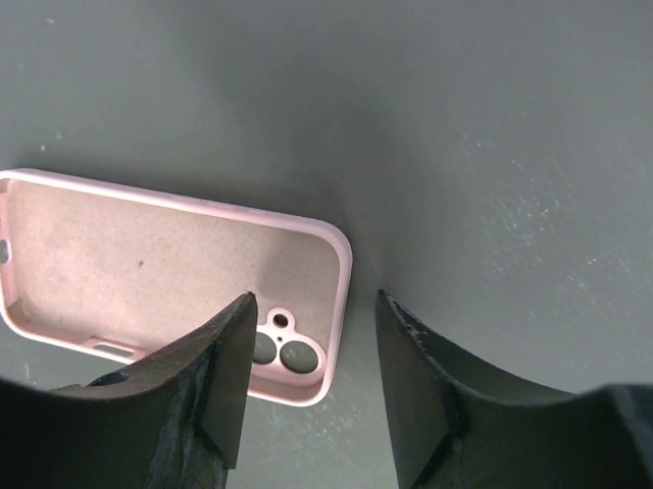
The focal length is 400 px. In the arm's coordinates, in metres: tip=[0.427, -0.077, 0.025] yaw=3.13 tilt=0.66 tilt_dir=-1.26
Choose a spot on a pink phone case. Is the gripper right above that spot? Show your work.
Pink phone case: pixel (114, 269)
Spot straight below the gripper: (320, 295)
Gap right in the image ≈ -0.091 m
Gap up in the image ≈ 0.004 m
Image right, in the arm's axes = (cos(yaw), sin(yaw)) = (cos(3.13), sin(3.13)) = (-1.000, 0.012)
Image up, in the arm's axes = (-sin(yaw), cos(yaw)) = (-0.012, -1.000)
Move = gap right · image right + gap up · image up = -0.091 · (-1.000, 0.012) + 0.004 · (-0.012, -1.000) = (0.091, -0.005) m
Goal = tip + move = (0.427, -0.077) + (0.091, -0.005) = (0.518, -0.082) m
Length of the move = √(0.091² + (-0.005)²) = 0.091 m
Lined up (within 0.02 m)? 0.091 ≥ 0.02, so no
